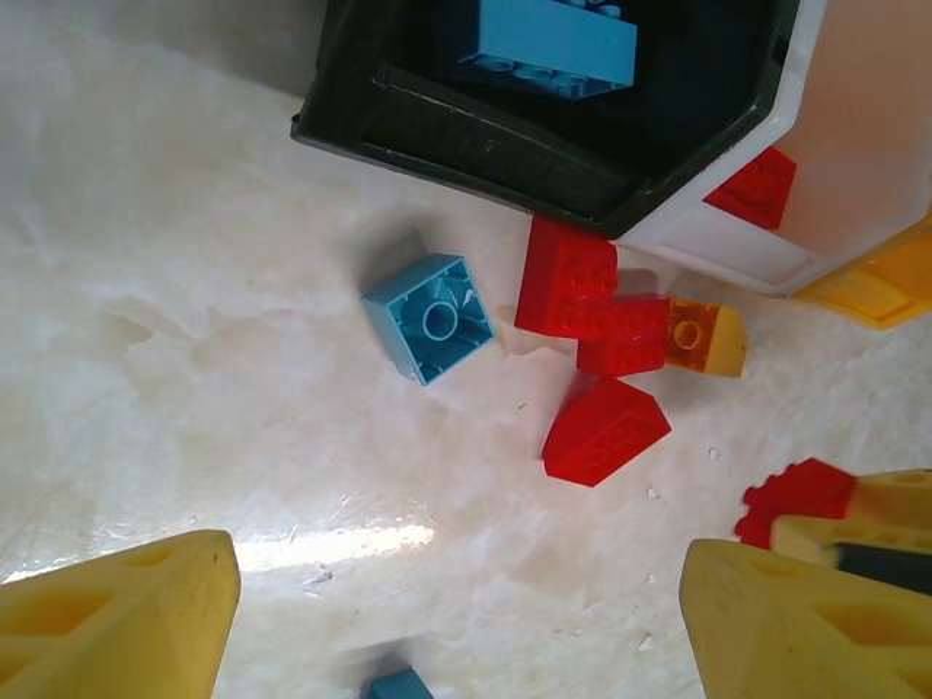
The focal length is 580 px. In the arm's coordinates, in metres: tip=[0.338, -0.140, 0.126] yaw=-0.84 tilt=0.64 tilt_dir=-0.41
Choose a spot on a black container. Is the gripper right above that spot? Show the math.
Black container: pixel (593, 163)
Going straight down, the gripper lands at: (266, 403)
Error right in the image ≈ 0.091 m
Error up in the image ≈ 0.075 m
Image right, in the arm's axes = (cos(yaw), sin(yaw)) = (cos(-0.84), sin(-0.84)) = (0.667, -0.745)
Image up, in the arm's axes = (-sin(yaw), cos(yaw)) = (0.745, 0.667)
Move = error right · image right + error up · image up = 0.091 · (0.667, -0.745) + 0.075 · (0.745, 0.667) = (0.117, -0.018) m
Goal = tip + move = (0.338, -0.140) + (0.117, -0.018) = (0.455, -0.158) m
Length of the move = √(0.117² + (-0.018)²) = 0.118 m
Lined up (within 0.02 m)? 0.118 ≥ 0.02, so no
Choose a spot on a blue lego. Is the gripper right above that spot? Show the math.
Blue lego: pixel (428, 316)
Going straight down, the gripper lands at: (266, 403)
Error right in the image ≈ 0.051 m
Error up in the image ≈ 0.025 m
Image right, in the arm's axes = (cos(yaw), sin(yaw)) = (cos(-0.84), sin(-0.84)) = (0.667, -0.745)
Image up, in the arm's axes = (-sin(yaw), cos(yaw)) = (0.745, 0.667)
Move = error right · image right + error up · image up = 0.051 · (0.667, -0.745) + 0.025 · (0.745, 0.667) = (0.053, -0.021) m
Goal = tip + move = (0.338, -0.140) + (0.053, -0.021) = (0.391, -0.161) m
Length of the move = √(0.053² + (-0.021)²) = 0.057 m
Lined up (within 0.02 m)? 0.057 ≥ 0.02, so no
